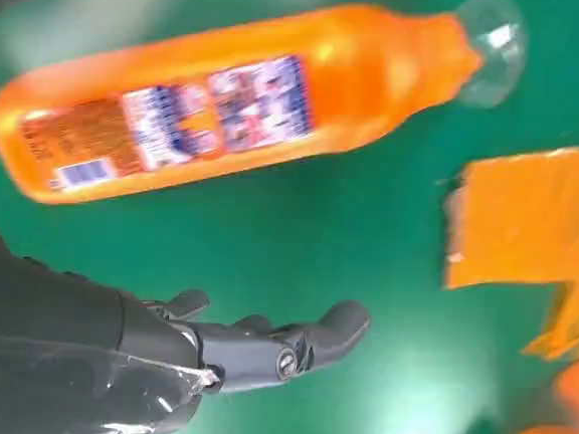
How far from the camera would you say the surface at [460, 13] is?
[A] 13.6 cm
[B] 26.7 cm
B
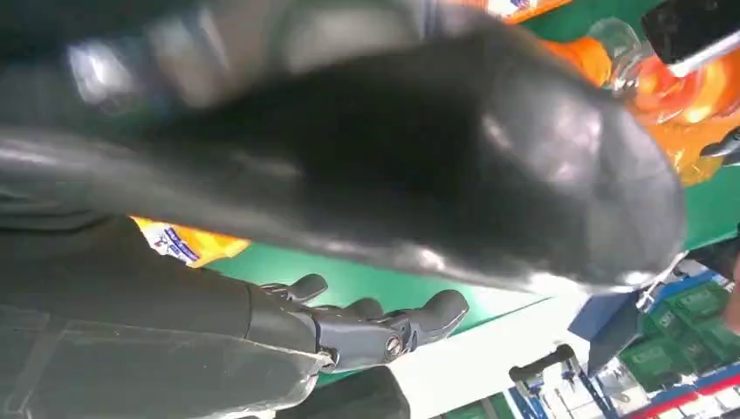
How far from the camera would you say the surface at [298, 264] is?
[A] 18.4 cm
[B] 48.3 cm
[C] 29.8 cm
B
